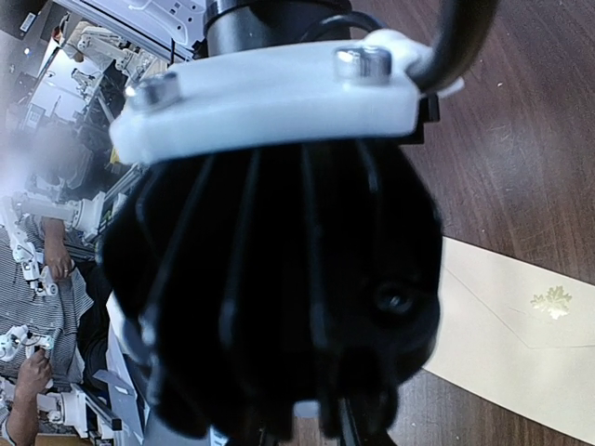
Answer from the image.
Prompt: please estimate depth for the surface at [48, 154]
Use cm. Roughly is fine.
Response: 234cm

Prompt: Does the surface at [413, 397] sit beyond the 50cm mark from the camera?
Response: No

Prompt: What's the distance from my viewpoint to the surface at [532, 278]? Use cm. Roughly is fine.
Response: 19cm

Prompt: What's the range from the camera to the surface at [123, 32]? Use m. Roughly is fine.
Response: 0.57m

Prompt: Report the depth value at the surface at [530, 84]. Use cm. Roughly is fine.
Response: 22cm

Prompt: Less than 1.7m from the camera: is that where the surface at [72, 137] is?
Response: No

